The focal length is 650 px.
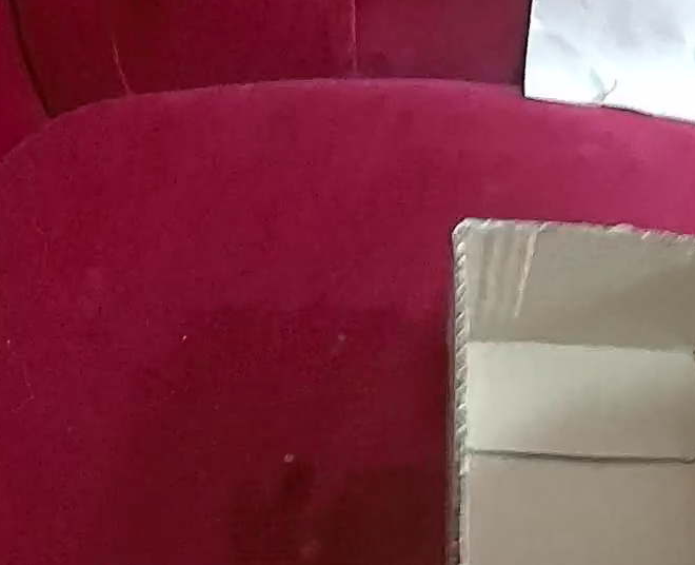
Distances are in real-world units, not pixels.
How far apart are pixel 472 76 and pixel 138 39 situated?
0.842ft

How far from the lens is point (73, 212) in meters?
0.378

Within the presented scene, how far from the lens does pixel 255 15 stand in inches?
17.69

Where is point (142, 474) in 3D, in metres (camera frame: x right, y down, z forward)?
(-0.085, 0.075, 0.248)

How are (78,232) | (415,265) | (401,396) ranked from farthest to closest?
(78,232)
(415,265)
(401,396)

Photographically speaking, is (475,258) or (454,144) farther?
(454,144)

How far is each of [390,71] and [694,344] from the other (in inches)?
11.81

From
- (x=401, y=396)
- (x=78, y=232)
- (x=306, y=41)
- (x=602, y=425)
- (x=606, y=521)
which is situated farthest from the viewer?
(x=306, y=41)

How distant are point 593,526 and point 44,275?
0.307m

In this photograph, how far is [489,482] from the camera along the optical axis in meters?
0.231

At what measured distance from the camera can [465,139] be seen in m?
0.385

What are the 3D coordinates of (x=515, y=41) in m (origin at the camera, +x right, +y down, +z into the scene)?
(0.111, -0.171, 0.421)

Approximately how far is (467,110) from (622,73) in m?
0.114

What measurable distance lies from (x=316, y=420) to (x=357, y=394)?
2.0 centimetres

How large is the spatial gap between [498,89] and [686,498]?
1.006 feet

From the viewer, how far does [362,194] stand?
357mm

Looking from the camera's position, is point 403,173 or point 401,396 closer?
point 401,396

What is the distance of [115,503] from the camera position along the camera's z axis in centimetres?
24.0

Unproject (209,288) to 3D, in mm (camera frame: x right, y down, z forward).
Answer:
(-69, 2, 318)

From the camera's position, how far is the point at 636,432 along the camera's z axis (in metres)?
0.235

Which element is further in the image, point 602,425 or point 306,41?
point 306,41

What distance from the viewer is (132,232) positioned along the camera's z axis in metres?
0.356

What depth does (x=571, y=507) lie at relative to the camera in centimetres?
22.0
